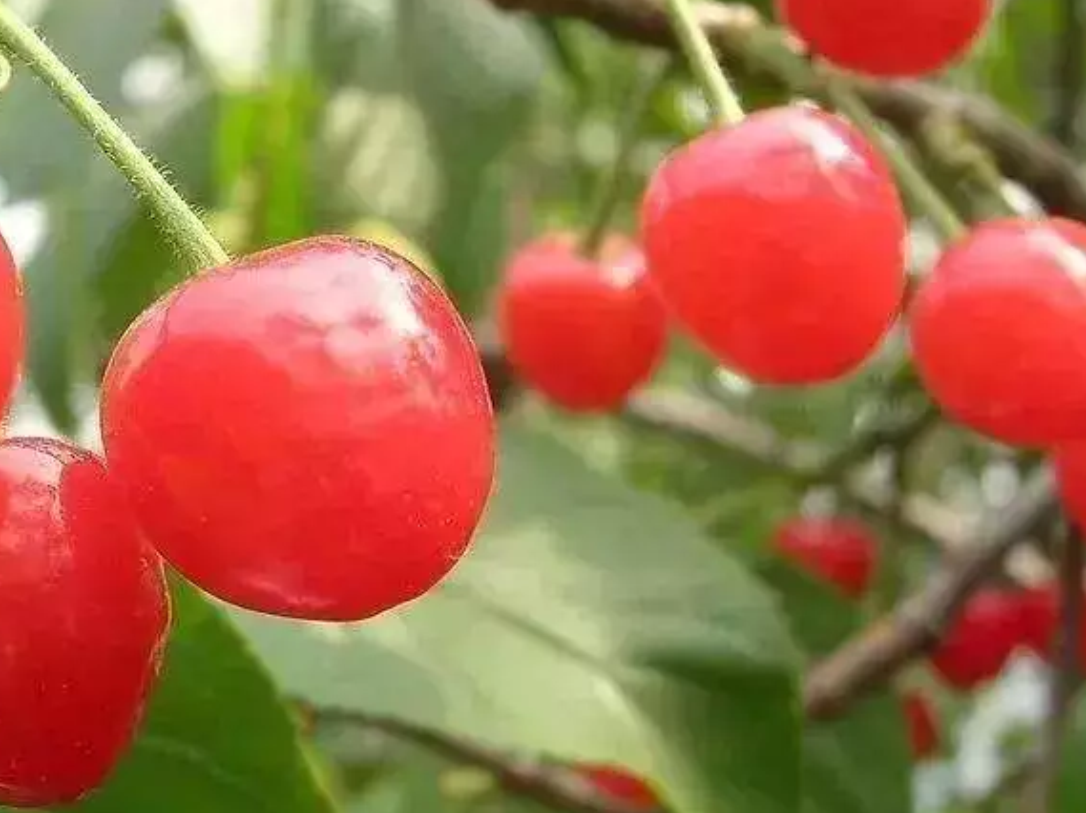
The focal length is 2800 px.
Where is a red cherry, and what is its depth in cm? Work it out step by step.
Position in the image: (304, 428)
Opposite edges: (117, 346), (483, 506)
Size in the image = √((483 - 117)² + (506 - 346)²) = 399 px
Real size ≈ 1.6 cm
Distance = focal length × real size / size in the image = 2800 × 1.6 / 399 = 11.2 cm
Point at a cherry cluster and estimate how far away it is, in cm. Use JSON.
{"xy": [44, 533], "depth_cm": 11.7}
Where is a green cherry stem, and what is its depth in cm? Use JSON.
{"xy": [77, 104], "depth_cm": 11.3}
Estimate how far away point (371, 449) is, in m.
0.11
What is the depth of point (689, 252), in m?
0.14
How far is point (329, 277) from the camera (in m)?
0.11
